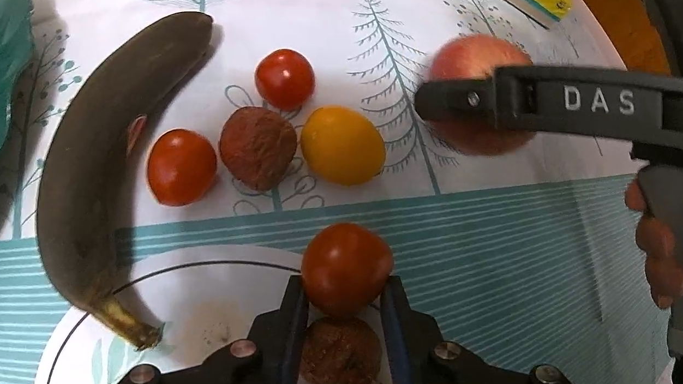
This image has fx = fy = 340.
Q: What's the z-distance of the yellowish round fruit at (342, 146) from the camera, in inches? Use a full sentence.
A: The camera is separated from the yellowish round fruit at (342, 146) by 5.1 in.
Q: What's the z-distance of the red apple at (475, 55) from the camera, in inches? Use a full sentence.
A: The camera is separated from the red apple at (475, 55) by 5.3 in.
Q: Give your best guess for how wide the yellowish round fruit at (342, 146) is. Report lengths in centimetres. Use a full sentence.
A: The width of the yellowish round fruit at (342, 146) is 3.6 cm.
